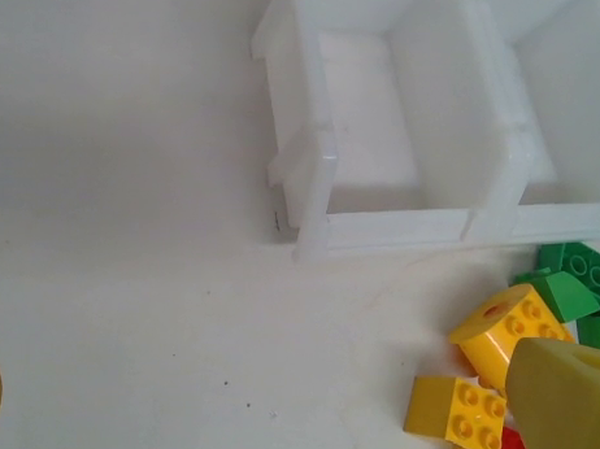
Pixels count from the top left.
- How wide does the square yellow brick at x=452, y=410 measure? Use metres. Number only.
= 0.031
- Using depth, how far is the yellow round-topped brick at x=516, y=314 from the square yellow brick at x=452, y=410? Use metres. Number only.
= 0.069
